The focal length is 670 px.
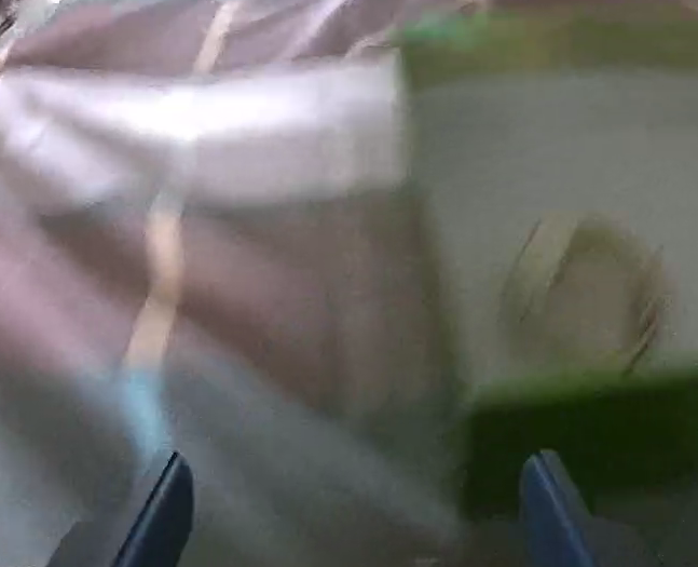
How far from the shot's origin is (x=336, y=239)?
11.85 inches

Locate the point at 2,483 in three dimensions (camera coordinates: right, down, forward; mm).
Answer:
(-134, 76, 223)

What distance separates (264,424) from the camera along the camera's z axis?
22.7cm

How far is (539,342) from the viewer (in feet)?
0.751

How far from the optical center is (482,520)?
7.86 inches

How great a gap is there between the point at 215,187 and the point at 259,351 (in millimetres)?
114

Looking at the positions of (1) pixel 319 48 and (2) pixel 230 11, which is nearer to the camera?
(1) pixel 319 48

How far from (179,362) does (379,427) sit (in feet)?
0.262

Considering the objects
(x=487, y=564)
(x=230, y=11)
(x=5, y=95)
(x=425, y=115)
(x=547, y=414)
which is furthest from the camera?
(x=230, y=11)

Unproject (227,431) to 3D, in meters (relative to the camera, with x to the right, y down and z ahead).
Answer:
(-0.043, 0.052, 0.227)

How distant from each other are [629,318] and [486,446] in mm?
97

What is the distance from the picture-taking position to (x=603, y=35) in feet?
0.963

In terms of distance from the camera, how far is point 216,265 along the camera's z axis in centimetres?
29.4

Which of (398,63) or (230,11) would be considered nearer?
(398,63)

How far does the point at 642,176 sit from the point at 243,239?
197 mm

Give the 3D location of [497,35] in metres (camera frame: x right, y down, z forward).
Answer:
(0.071, -0.118, 0.295)

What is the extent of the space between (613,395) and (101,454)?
0.177 meters

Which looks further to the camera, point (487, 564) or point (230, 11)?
point (230, 11)

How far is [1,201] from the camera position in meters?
0.340

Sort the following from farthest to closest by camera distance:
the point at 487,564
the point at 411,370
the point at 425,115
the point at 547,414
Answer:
1. the point at 425,115
2. the point at 411,370
3. the point at 487,564
4. the point at 547,414

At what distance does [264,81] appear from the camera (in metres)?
0.404

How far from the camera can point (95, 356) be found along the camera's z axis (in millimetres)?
257

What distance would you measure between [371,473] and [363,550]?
0.028 meters
